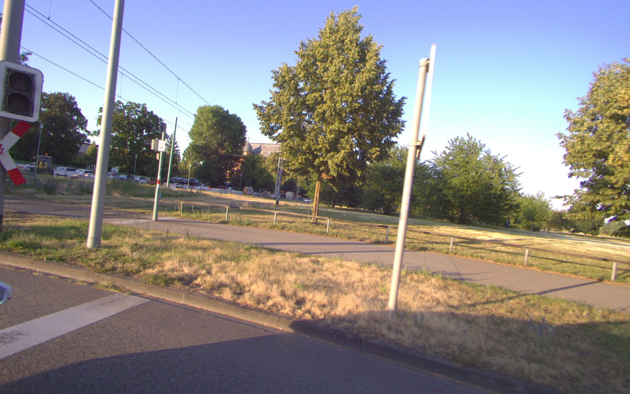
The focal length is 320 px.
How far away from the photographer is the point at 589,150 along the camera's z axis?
1040cm

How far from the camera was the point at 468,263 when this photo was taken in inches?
400

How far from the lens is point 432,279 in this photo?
7214mm

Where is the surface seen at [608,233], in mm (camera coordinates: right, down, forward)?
(11010, 1020, 12224)

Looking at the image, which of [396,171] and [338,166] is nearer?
[338,166]

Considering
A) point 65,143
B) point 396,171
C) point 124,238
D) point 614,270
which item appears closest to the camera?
point 124,238

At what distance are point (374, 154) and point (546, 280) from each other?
25.5ft

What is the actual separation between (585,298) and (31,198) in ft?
67.4

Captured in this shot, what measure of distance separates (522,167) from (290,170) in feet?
102

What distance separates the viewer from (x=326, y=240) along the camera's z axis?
37.5 feet

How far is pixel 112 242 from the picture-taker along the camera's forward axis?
268 inches

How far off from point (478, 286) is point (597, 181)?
852 centimetres

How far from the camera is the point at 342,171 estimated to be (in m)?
14.9

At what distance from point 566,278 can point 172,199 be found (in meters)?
26.2

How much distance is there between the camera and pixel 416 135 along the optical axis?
445 centimetres

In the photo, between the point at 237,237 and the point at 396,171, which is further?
the point at 396,171

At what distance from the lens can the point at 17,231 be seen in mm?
6530

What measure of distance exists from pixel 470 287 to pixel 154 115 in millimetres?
75714

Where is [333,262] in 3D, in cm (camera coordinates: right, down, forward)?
(39, 127, 754)

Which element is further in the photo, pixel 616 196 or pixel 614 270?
pixel 614 270

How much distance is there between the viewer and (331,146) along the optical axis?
45.3 ft

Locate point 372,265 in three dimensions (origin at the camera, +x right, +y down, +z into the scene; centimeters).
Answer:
(140, 143, 814)

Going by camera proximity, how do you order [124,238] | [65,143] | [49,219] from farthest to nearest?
[65,143]
[49,219]
[124,238]
